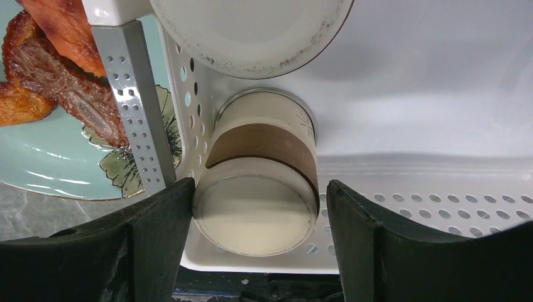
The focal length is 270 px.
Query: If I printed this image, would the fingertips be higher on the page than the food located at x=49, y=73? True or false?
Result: False
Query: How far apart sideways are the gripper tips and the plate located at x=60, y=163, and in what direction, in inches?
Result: 6.5 left
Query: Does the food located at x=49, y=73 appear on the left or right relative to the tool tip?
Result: left
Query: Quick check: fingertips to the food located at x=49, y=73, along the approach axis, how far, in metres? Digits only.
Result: 0.055
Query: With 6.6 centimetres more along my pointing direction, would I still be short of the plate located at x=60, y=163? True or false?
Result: False
